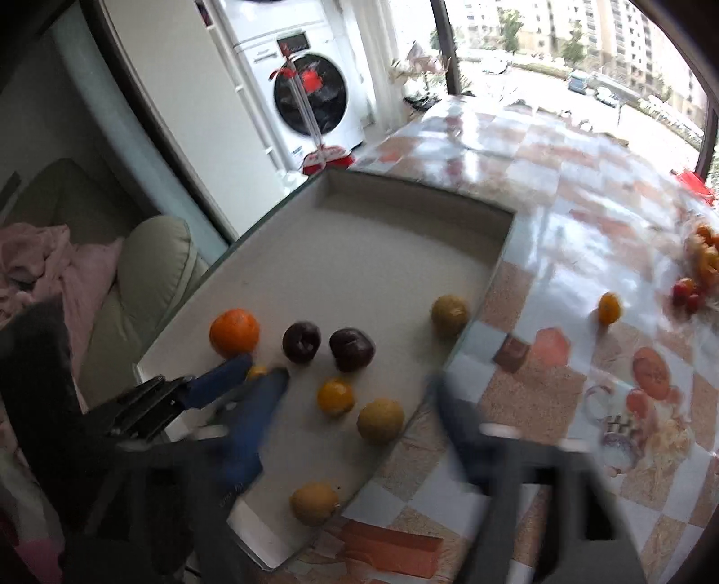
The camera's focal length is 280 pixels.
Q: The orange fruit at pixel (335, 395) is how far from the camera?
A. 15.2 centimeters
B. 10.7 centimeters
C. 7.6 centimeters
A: A. 15.2 centimeters
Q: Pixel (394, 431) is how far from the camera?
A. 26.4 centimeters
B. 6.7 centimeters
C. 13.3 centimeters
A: C. 13.3 centimeters
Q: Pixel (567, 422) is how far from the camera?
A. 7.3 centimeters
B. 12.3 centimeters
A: B. 12.3 centimeters
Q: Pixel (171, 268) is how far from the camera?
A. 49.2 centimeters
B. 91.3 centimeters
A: A. 49.2 centimeters
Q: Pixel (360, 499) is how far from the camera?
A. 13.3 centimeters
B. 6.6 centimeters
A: A. 13.3 centimeters
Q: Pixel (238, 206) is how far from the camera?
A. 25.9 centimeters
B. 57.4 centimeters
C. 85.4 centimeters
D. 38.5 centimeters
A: C. 85.4 centimeters
